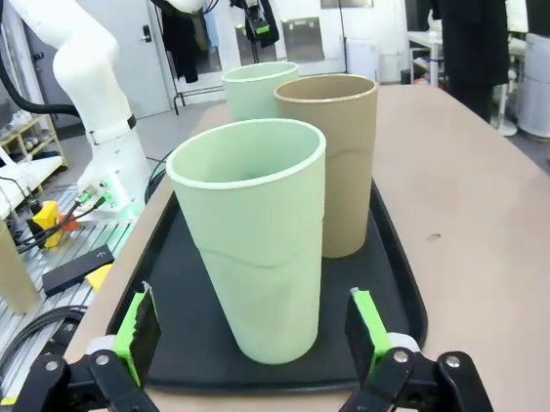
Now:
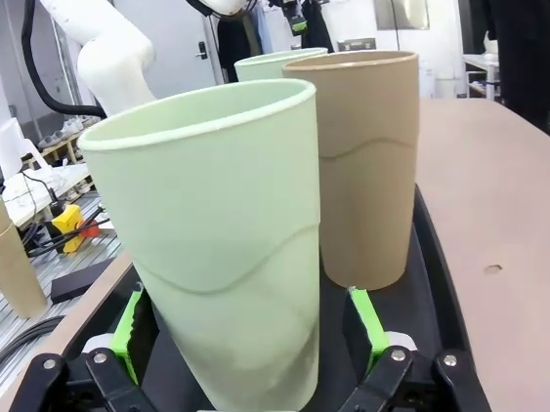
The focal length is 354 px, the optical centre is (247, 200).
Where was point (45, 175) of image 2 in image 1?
[13, 172]
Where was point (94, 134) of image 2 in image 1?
[172, 167]
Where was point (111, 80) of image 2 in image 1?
[86, 81]
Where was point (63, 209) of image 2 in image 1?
[42, 206]
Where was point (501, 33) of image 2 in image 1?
[446, 18]
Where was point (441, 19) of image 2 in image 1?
out of view
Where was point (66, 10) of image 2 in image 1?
[38, 13]
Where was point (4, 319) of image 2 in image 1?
[0, 318]
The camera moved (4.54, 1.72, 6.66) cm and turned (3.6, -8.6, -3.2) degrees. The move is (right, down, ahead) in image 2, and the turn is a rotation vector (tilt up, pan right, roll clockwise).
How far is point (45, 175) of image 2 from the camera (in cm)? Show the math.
Match in image 1: (13, 172)
Lens distortion: too large to triangulate
Estimated depth ≈ 101.2 cm
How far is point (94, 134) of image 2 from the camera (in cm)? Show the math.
Match in image 1: (172, 167)
Lens distortion: too large to triangulate
Estimated depth ≈ 12.0 cm
